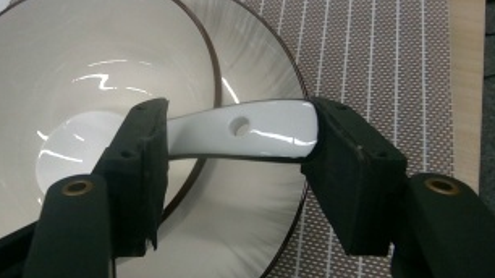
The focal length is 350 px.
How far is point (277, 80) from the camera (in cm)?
16.9
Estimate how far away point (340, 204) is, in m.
0.079
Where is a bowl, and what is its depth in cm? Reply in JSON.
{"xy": [97, 47], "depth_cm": 16.7}
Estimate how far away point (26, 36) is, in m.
0.154
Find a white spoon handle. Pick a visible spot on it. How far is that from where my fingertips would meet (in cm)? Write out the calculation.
Where the fingertips would meet: at (232, 121), depth ~ 11.2 cm
White spoon handle: at (259, 128), depth ~ 9.1 cm
Ahead = object depth - fingertip depth = 9.1 - 11.2 = -2.1 cm
Right of the fingertips ~ 0.5 cm
Down from the fingertips ~ 0.1 cm
Distance = sqrt(ahead**2 + right**2 + down**2) = sqrt((-2.1)**2 + 0.5**2 + 0.1**2) = 2.2 cm
